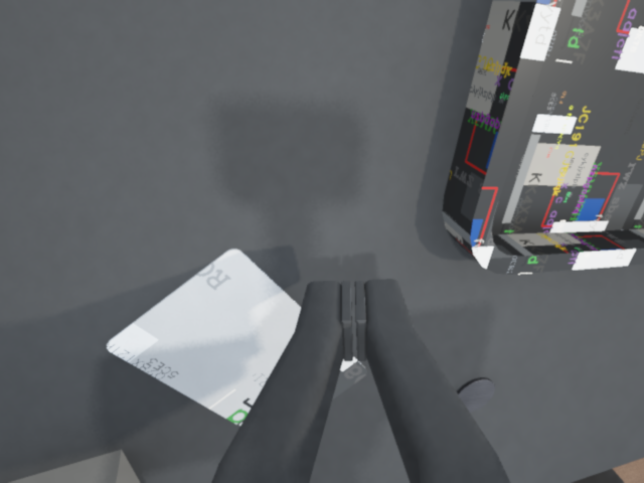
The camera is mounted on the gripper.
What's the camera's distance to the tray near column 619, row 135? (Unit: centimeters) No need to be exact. The camera is 15 cm from the tray near column 619, row 135.
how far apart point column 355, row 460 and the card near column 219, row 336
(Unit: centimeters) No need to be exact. Roughly 11 cm in a straight line.
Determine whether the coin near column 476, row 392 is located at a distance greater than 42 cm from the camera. Nope
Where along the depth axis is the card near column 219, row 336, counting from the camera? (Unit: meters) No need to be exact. Maybe 0.15 m.
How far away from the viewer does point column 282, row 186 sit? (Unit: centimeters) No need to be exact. It's 13 cm away.
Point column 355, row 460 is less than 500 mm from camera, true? Yep
